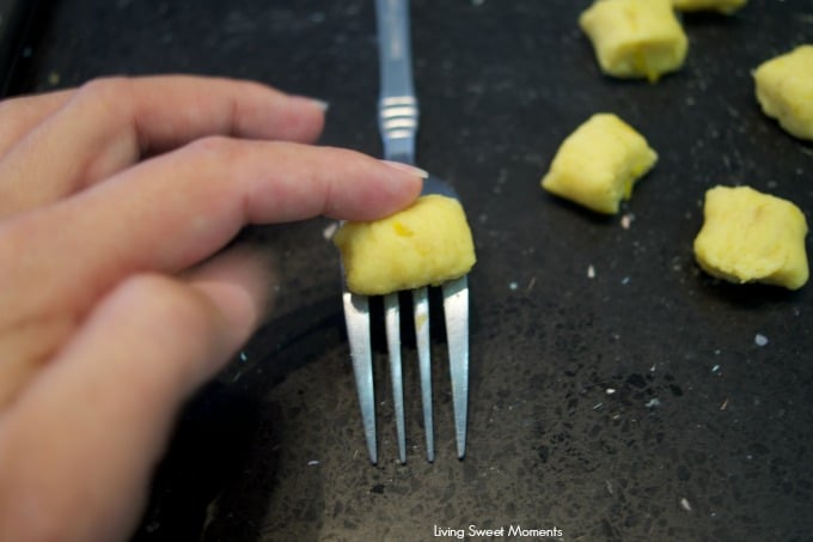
distance camera to the point at (202, 18): 283 mm
true distance the pale yellow dough located at (408, 248) to the fork tine located at (457, 354): 24 mm
measured depth of the point at (396, 236): 205 mm
sensor-to-pale yellow dough located at (408, 248) distance: 205 mm
the fork tine located at (457, 354) observed depth: 213 mm
the point at (396, 236) / the point at (359, 271) distance: 10 mm
the point at (359, 271) distance to camera: 207 mm
camera-to-point at (310, 336) distance: 226 mm
